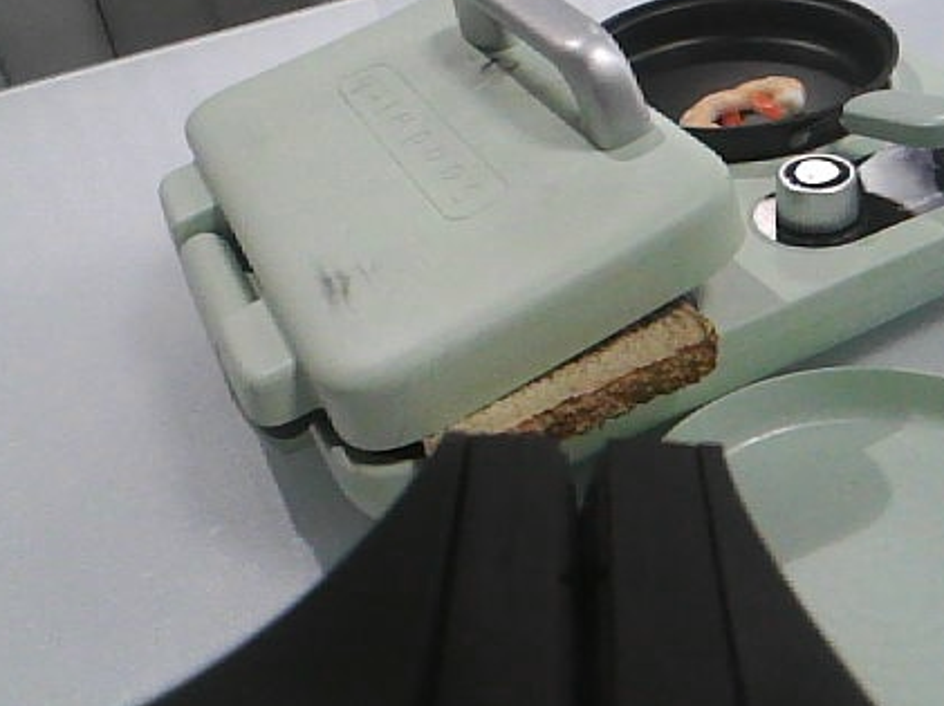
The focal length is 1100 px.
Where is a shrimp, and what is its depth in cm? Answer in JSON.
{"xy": [774, 97], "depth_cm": 53.4}
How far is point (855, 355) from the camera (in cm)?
47.3
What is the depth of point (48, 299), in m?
0.585
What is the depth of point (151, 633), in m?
0.398
